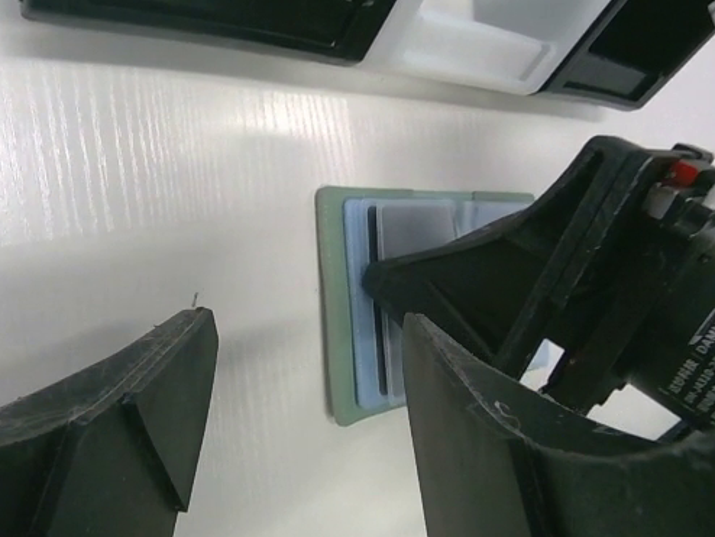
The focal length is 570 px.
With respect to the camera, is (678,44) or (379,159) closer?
(379,159)

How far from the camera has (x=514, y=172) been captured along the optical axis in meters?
0.335

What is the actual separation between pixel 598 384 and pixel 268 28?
0.160 meters

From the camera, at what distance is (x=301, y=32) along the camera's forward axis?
196 millimetres

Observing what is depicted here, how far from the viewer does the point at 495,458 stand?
6.7 centimetres

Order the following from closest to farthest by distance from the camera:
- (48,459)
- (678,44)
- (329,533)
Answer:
(48,459) < (329,533) < (678,44)

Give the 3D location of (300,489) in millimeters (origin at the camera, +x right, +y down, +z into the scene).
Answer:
(-24, 93, 239)

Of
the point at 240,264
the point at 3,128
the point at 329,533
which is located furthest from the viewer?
the point at 329,533

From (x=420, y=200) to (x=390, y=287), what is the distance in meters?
0.058

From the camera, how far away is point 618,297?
0.591ft

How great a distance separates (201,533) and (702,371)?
0.587 feet

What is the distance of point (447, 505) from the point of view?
92 millimetres

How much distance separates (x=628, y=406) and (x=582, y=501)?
1.419ft

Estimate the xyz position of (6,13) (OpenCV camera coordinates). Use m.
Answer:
(-0.108, -0.078, 0.165)

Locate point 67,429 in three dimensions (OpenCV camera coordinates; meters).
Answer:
(-0.036, 0.020, 0.069)

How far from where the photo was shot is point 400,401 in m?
0.270

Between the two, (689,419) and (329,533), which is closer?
(689,419)

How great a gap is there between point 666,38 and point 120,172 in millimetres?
336

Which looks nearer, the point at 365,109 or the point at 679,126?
the point at 365,109

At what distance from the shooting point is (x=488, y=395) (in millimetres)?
90

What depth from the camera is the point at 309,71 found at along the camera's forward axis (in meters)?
0.239

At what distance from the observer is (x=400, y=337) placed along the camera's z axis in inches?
10.63

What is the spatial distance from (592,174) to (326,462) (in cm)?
16.1
